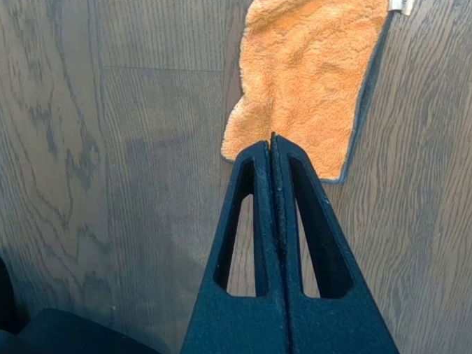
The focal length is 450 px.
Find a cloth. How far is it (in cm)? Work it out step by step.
Location: (316, 50)
Edge pixels: (242, 37), (370, 65)
Apparent size = √((370 − 242)² + (65 − 37)²) = 131 px
Physical size ≈ 12.9 cm
Depth = focal length × physical size ÷ apparent size = 450 × 12.9 ÷ 131 = 44.3 cm
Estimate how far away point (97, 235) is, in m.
0.54
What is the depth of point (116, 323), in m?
0.58
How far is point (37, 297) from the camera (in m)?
0.57
